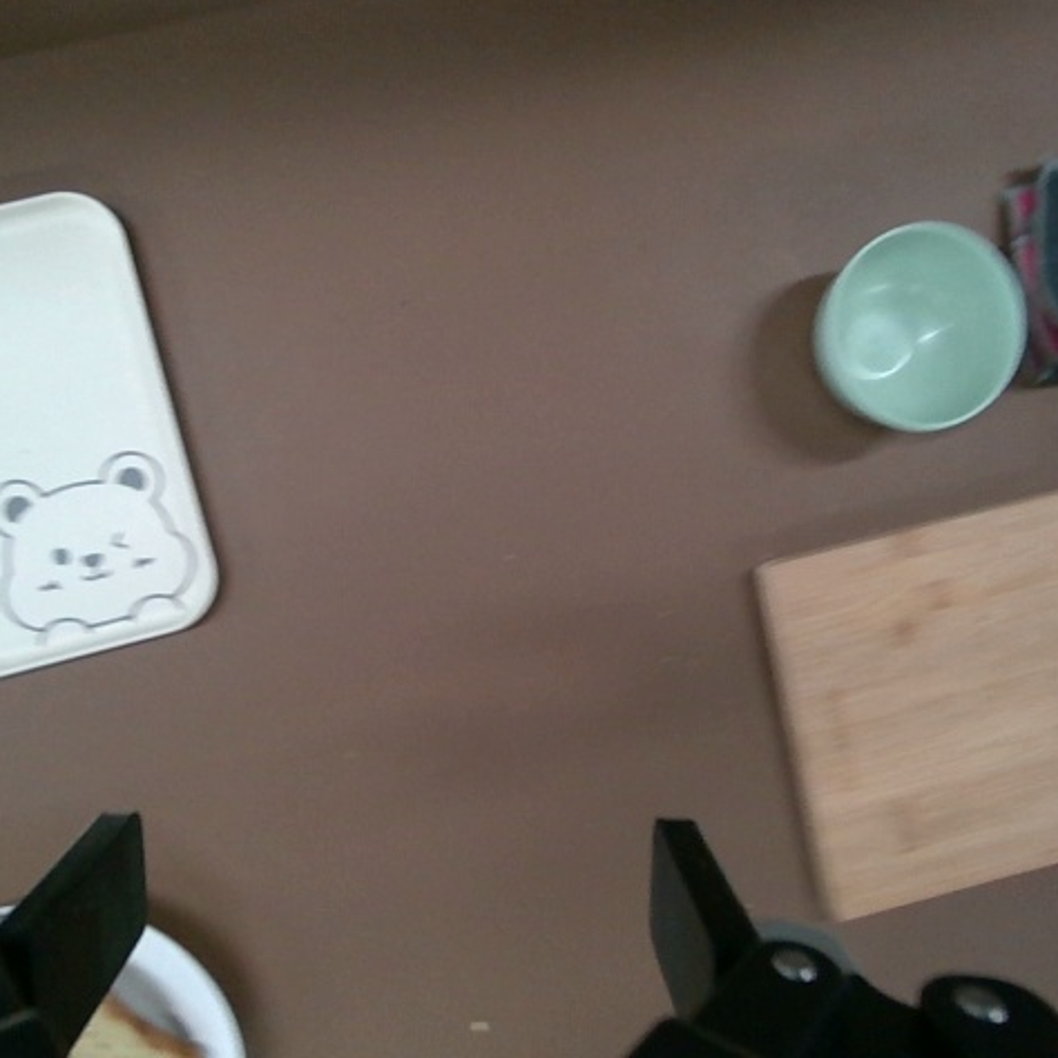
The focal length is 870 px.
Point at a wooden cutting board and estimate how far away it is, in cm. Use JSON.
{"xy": [960, 679], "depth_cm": 55.3}
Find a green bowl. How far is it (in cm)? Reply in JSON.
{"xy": [920, 322], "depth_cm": 53.7}
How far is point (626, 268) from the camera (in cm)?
54.0
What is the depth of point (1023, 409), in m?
0.564
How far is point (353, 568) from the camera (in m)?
0.535
